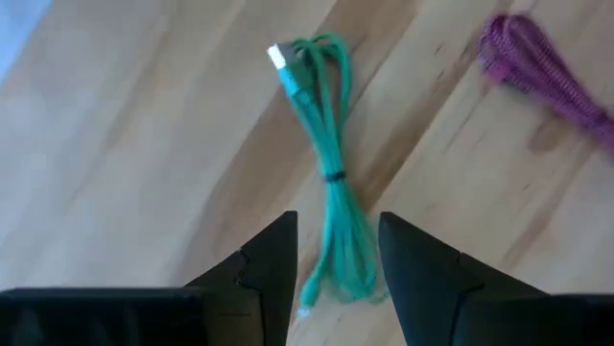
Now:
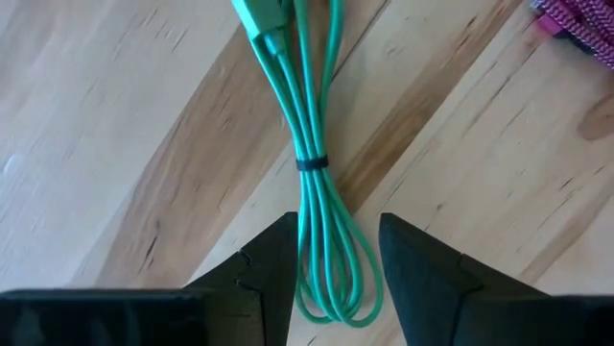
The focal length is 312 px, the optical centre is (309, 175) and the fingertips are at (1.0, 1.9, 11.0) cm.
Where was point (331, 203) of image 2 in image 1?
[348, 206]
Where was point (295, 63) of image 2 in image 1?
[320, 108]
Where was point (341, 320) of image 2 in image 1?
[362, 298]
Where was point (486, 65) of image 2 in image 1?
[455, 104]
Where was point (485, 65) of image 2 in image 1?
[454, 104]
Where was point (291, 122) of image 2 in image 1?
[317, 149]
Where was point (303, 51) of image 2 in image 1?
[325, 101]
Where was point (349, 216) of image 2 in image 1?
[363, 215]
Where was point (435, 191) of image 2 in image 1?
[427, 194]
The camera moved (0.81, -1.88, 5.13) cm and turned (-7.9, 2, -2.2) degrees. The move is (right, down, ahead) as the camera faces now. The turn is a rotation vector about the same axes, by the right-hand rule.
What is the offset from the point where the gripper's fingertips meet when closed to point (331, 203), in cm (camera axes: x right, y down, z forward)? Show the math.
Same point in image 1: (348, 206)
Lens distortion: small
With the camera's turn undone = (348, 206) rotated by (7.9, -2, 2.2) degrees = (336, 164)
Disparity in y = 164 - 203 = -39 px
Pixels from centre = 164 - 175 = -11 px
Depth = (focal length * move down - pixels from centre * move ahead) / disparity = (312 * (-1.88) - (-11) * 5.13) / (-39) = (-586.56 - (-56.43)) / (-39) = -530.13 / (-39) = 13.6 cm
Right of the camera = (x - centre x) * depth / focal length = (331 - 309) * 13.6 / 312 = 1.0 cm
Down from the camera = (y - centre y) * depth / focal length = (203 - 175) * 13.6 / 312 = 1.2 cm
From the fingertips = (right, down, depth) - fingertips = (1.0, 1.2, 13.6) - (1.0, 1.9, 11.0) = (0.0, -0.7, 2.6) cm
Between the fingers? no
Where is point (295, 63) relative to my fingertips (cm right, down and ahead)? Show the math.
Same point in image 1: (320, 108)
Lens distortion: small
With the camera's turn undone = (320, 108) rotated by (7.9, -2, 2.2) degrees = (313, 62)
Disparity in x = 313 - 295 = 18 px
Pixels from centre = 313 - 309 = 4 px
Depth = (focal length * move right - pixels from centre * move ahead) / disparity = (312 * 0.81 - 4 * 5.13) / 18 = (252.72 - 20.52) / 18 = 232.2 / 18 = 12.9 cm
Right of the camera = (x - centre x) * depth / focal length = (295 - 309) * 12.9 / 312 = -0.6 cm
Down from the camera = (y - centre y) * depth / focal length = (63 - 175) * 12.9 / 312 = -4.6 cm
From the fingertips = (right, down, depth) - fingertips = (-0.6, -4.6, 12.9) - (1.0, 1.9, 11.0) = (-1.6, -6.5, 1.9) cm
Between the fingers? no
